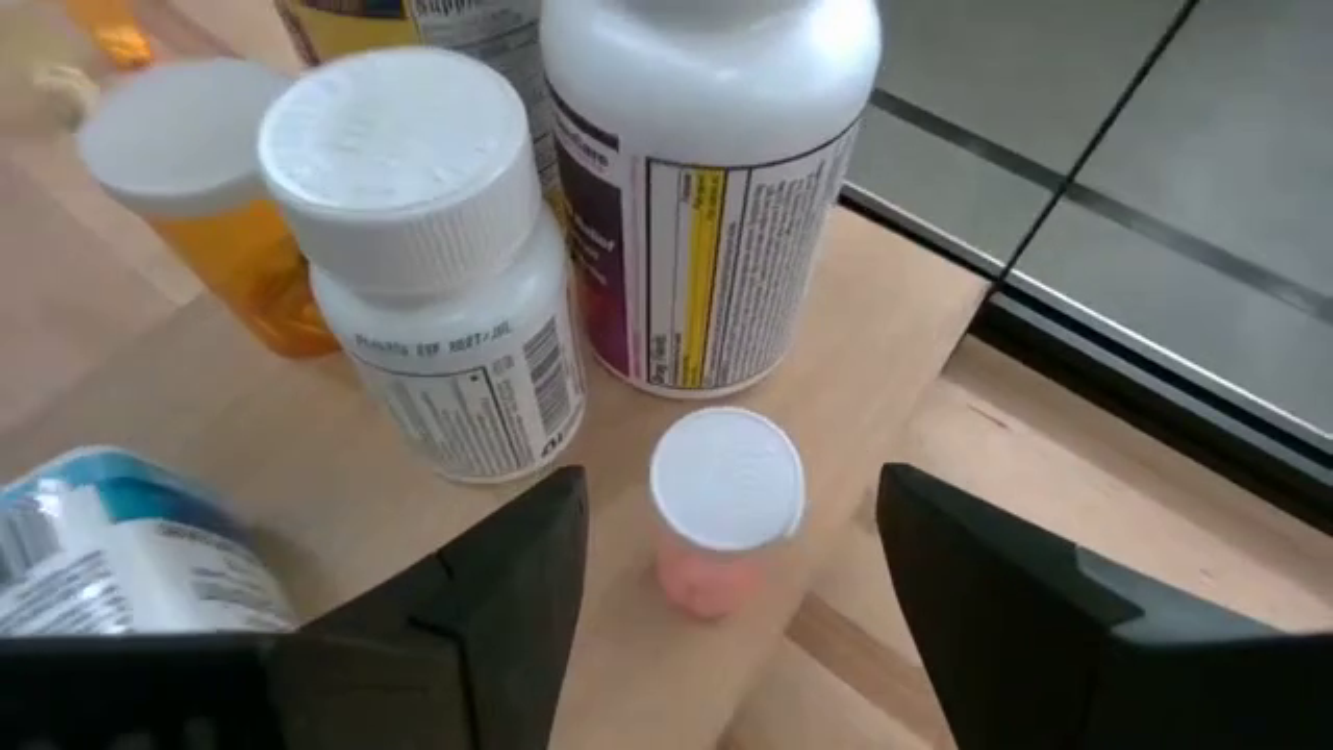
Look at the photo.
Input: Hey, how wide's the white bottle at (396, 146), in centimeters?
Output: It measures about 4.6 centimeters.
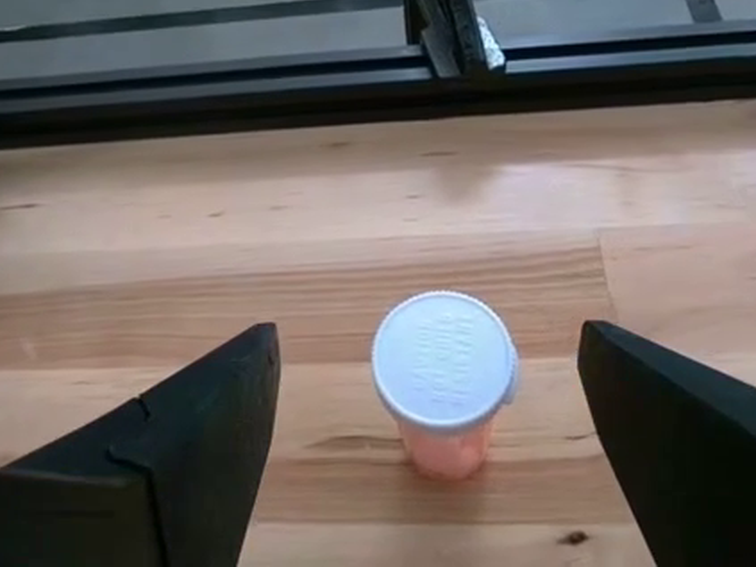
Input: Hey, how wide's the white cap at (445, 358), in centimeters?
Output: It measures about 2.6 centimeters.
